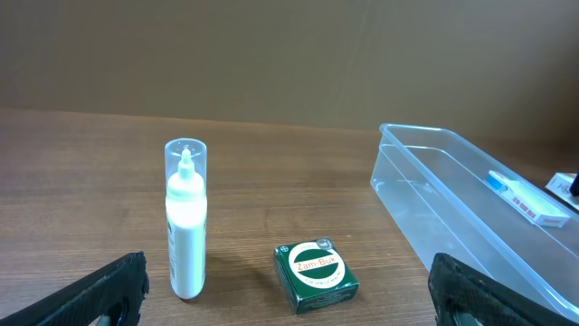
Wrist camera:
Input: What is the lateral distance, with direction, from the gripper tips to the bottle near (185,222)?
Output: Best guess: 75 mm left.
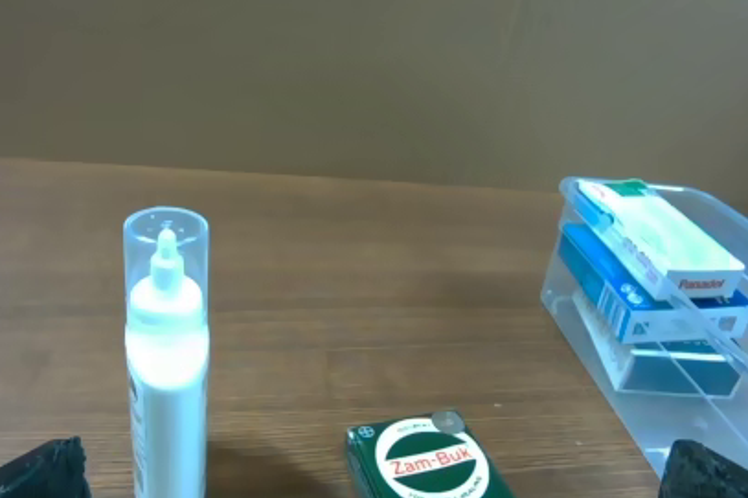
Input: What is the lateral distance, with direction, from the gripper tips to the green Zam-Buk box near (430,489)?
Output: Best guess: 24 mm right.
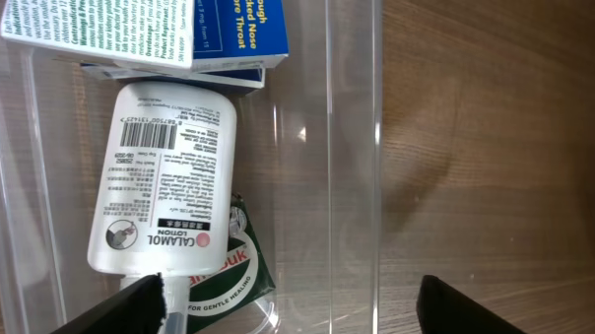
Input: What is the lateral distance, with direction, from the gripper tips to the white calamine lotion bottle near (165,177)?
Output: Best guess: 60 mm left.
